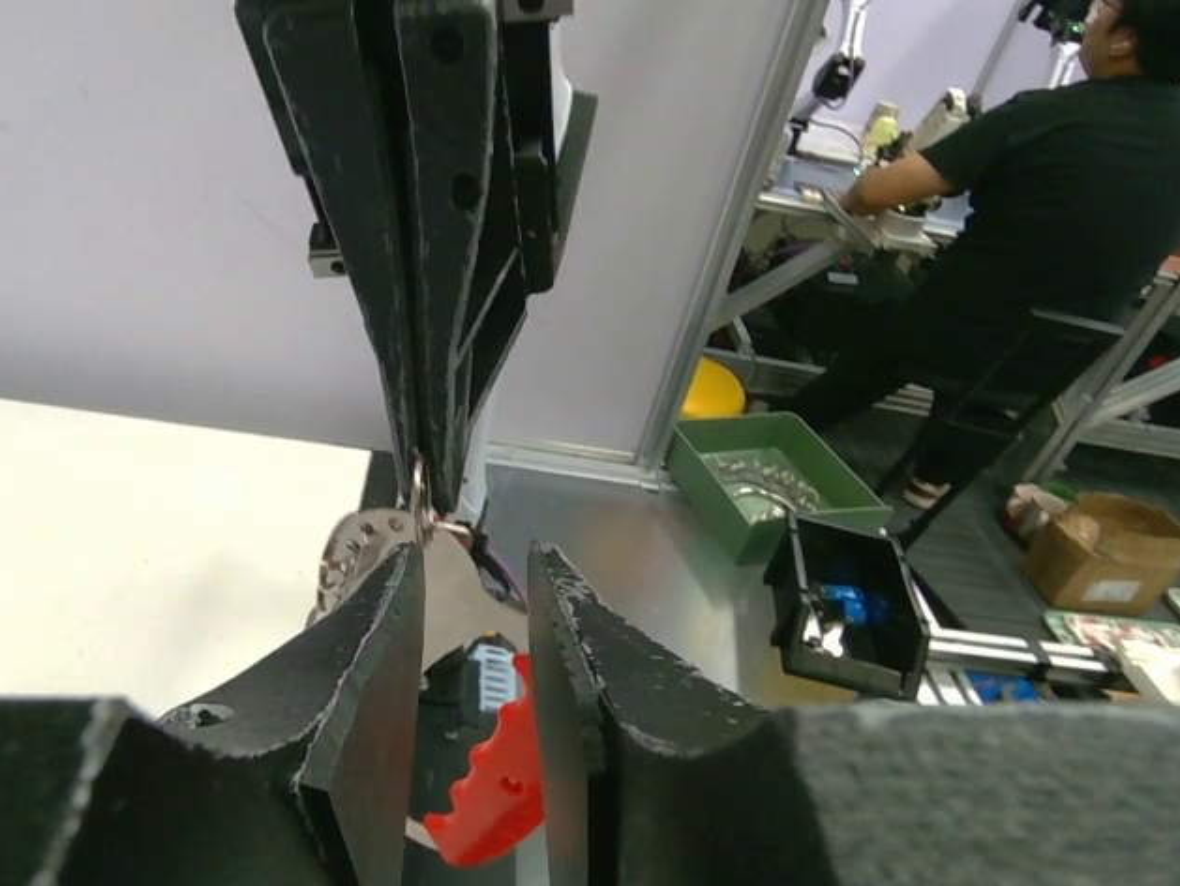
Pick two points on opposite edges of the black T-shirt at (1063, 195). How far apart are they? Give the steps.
Real span ≈ 44.1 cm
Edges: (1037, 91), (1094, 315)
Span in the image = √((1094 − 1037)² + (315 − 91)²) = 231 px
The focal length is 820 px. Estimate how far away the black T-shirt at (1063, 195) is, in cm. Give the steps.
Depth = focal length × real span ÷ span in the image = 820 × 44.1 ÷ 231 = 156.5 cm
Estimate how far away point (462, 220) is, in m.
0.201
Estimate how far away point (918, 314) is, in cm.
181.5
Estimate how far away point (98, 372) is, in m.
0.958
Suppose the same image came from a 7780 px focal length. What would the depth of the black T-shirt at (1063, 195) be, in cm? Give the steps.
Depth = focal length × real span ÷ span in the image = 7780 × 44.1 ÷ 231 = 1485.3 cm
